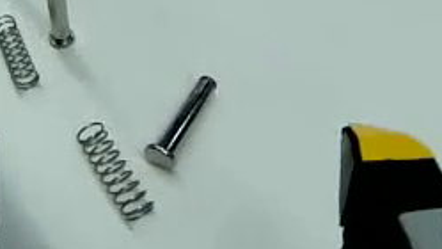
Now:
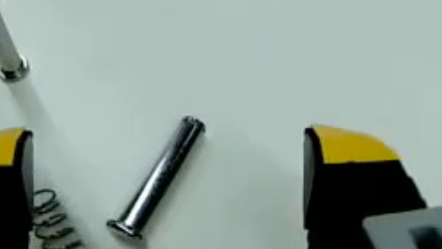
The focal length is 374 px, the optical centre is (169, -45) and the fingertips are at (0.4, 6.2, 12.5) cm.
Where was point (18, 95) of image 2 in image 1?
[66, 58]
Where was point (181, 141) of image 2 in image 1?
[200, 92]
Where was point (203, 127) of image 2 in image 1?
[215, 84]
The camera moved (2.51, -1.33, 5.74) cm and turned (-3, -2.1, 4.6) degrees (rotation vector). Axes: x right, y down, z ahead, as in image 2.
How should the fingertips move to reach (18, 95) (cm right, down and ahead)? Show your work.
Match in image 1: (66, 58)
Lens distortion: too large to triangulate
Depth by eye ≈ 16.4 cm
Right of the camera ≈ -7.4 cm
Down from the camera ≈ 6.8 cm
From the fingertips = (right, down, depth) - fingertips = (-7.4, 6.8, 16.4) - (0.4, 6.2, 12.5) = (-7.8, 0.6, 3.9) cm
Between the fingers? no
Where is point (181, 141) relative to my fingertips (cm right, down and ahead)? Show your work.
Match in image 1: (200, 92)
Lens distortion: too large to triangulate
Depth by eye ≈ 13.7 cm
Right of the camera ≈ 0.5 cm
Down from the camera ≈ 7.4 cm
From the fingertips = (right, down, depth) - fingertips = (0.5, 7.4, 13.7) - (0.4, 6.2, 12.5) = (0.1, 1.2, 1.2) cm
Between the fingers? maybe
